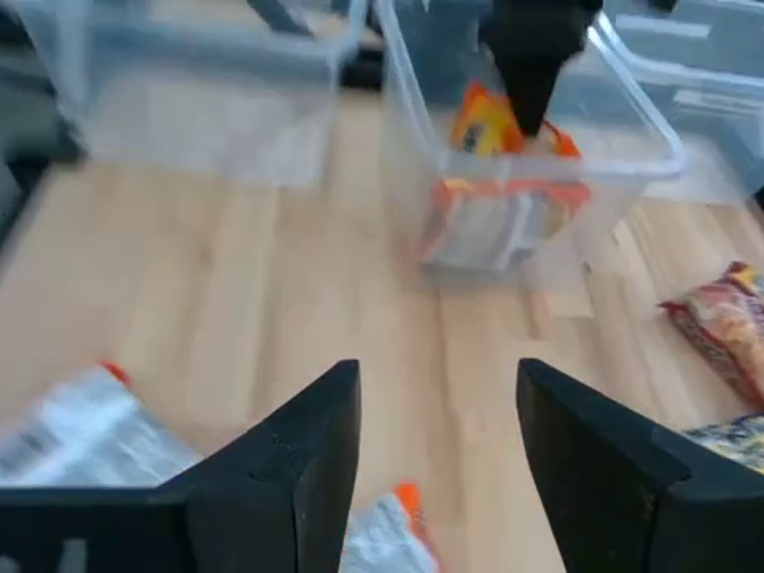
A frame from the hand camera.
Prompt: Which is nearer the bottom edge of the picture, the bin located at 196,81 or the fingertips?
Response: The fingertips

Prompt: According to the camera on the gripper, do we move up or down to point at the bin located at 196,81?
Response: Up

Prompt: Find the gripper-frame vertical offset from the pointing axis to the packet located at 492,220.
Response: 2.8 centimeters down

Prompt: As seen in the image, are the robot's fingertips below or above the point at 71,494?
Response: Above

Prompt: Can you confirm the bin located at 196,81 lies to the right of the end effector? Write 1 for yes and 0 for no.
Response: 0

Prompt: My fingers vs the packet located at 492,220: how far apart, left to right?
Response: 5.9 centimeters to the right

